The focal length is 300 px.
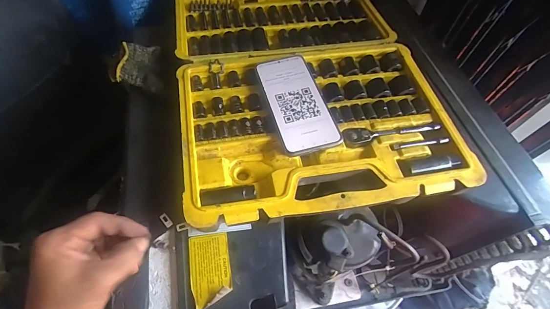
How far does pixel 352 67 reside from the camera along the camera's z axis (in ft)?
1.57

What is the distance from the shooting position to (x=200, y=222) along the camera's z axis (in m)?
0.33

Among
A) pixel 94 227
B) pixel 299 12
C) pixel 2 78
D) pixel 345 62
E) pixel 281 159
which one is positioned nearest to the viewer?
pixel 94 227

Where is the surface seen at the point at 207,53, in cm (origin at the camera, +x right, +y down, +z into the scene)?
(-11.0, -16.1, 47.3)

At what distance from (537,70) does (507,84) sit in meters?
0.06

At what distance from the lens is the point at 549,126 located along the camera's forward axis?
22.55 inches

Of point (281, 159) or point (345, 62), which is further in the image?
point (345, 62)

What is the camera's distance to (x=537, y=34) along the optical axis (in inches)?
21.21

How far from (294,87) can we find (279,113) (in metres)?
0.05

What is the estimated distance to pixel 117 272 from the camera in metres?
0.26

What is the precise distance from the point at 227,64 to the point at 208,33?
0.10 metres

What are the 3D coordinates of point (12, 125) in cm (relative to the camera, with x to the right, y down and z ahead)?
(-68.0, -7.6, 72.0)

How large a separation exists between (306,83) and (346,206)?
179 millimetres

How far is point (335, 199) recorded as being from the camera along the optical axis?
1.182 feet

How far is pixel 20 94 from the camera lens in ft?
2.20

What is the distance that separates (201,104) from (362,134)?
222 millimetres

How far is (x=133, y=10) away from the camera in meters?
0.60

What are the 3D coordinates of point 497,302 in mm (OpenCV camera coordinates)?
(979, 658, 1480)

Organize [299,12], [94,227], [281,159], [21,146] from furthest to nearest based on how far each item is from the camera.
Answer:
[21,146]
[299,12]
[281,159]
[94,227]

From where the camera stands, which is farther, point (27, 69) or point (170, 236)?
point (27, 69)

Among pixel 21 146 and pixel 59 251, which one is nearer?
pixel 59 251

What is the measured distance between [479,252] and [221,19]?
578 mm

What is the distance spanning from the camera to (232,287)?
335mm
